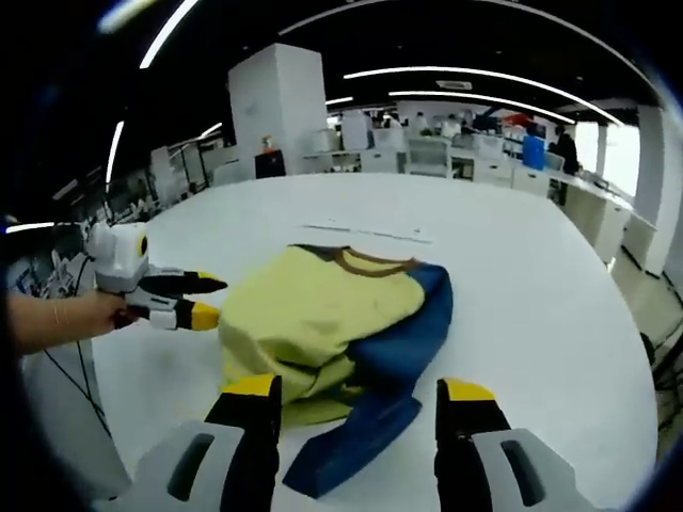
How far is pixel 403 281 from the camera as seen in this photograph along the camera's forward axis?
0.288 m

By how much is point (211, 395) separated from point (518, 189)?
248.9 cm

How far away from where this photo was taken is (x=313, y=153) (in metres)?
2.527

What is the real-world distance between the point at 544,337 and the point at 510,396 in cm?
10.2

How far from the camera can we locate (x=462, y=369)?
0.631 feet

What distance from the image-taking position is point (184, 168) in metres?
3.949

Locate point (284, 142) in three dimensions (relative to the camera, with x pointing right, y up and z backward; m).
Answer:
(-0.879, 1.681, -2.413)

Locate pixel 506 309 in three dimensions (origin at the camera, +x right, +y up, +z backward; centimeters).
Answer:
(19.9, -4.5, -24.5)

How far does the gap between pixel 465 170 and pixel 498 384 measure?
7.900 ft

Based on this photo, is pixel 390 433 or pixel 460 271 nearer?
pixel 390 433

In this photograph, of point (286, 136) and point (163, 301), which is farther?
point (286, 136)

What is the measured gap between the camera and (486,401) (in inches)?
2.90

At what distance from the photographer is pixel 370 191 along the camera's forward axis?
0.708 metres

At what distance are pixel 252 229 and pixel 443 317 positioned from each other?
51.4 centimetres

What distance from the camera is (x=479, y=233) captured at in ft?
1.367

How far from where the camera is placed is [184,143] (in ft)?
12.053

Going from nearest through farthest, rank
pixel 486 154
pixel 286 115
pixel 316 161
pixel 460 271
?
pixel 460 271 < pixel 486 154 < pixel 286 115 < pixel 316 161

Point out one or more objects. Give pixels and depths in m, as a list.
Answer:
- pale strip [368, 232]: 0.456 m
